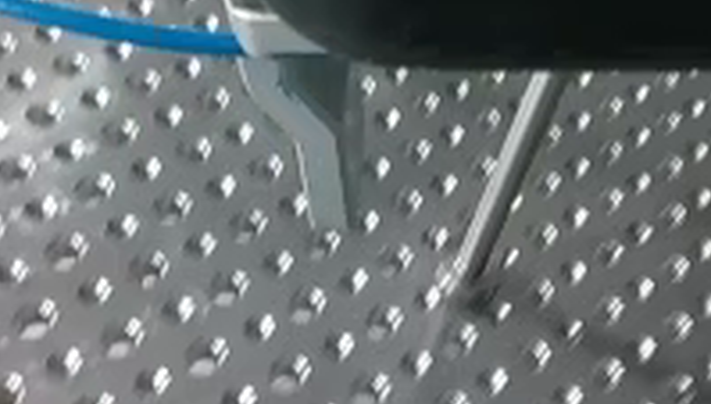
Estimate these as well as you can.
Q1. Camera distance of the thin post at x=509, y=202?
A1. 0.263m

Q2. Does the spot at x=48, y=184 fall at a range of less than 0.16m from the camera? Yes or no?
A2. no

